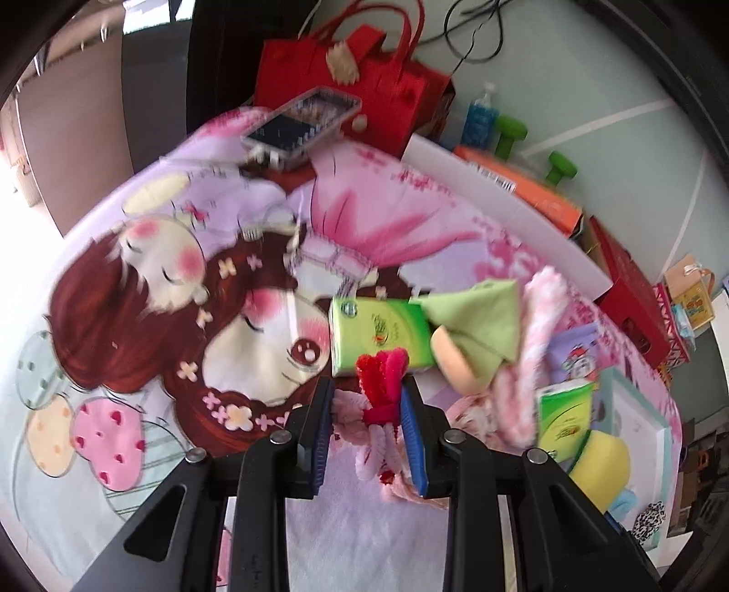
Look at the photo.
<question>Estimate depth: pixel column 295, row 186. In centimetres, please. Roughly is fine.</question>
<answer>The depth is 25cm.</answer>
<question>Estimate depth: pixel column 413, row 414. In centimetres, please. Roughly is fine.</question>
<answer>The depth is 9cm.</answer>
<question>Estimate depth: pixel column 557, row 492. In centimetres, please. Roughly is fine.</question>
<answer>The depth is 5cm.</answer>
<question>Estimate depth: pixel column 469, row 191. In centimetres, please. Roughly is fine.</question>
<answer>The depth is 35cm.</answer>
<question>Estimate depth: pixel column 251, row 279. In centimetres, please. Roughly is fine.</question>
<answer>The depth is 19cm.</answer>
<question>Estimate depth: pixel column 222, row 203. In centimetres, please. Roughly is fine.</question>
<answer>The depth is 20cm.</answer>
